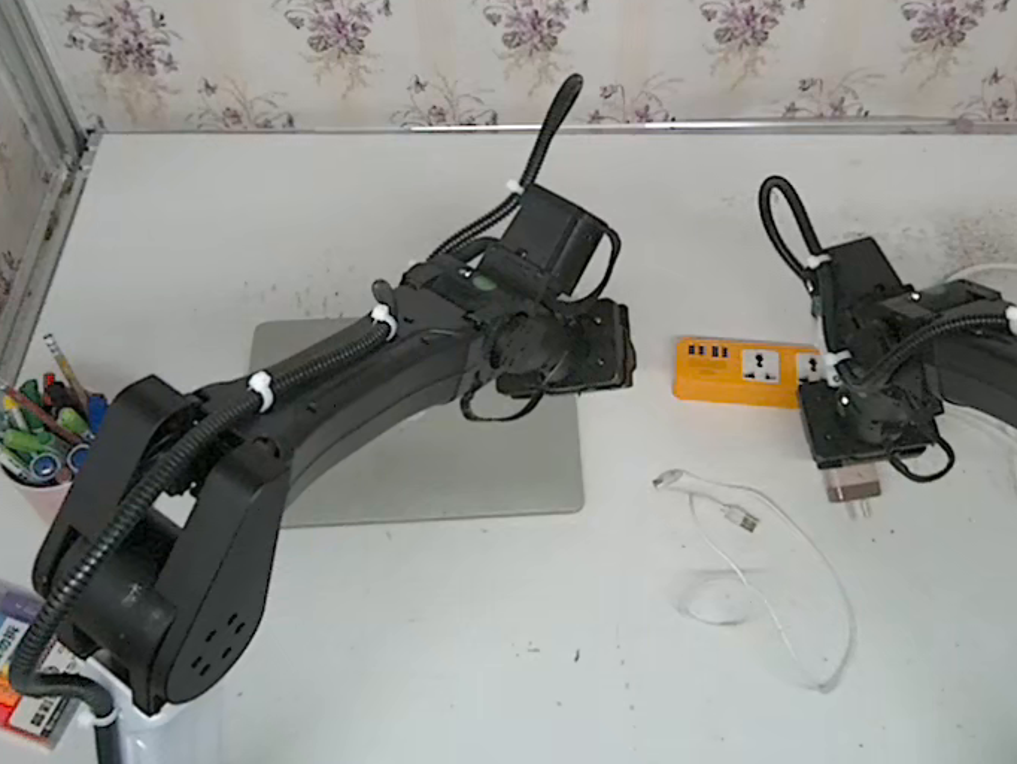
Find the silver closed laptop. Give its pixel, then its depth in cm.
(530, 466), 95.7 cm
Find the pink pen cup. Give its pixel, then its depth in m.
(41, 430), 0.868 m
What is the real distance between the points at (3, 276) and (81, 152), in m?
0.169
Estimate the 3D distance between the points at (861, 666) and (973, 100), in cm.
67.7
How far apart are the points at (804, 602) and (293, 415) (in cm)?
52.8
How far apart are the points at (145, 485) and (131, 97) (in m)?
0.772
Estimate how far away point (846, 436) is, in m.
0.855
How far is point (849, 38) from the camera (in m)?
1.182
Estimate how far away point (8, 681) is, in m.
0.438
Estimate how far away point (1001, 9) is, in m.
1.163
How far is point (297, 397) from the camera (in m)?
0.540
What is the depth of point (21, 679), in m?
0.437
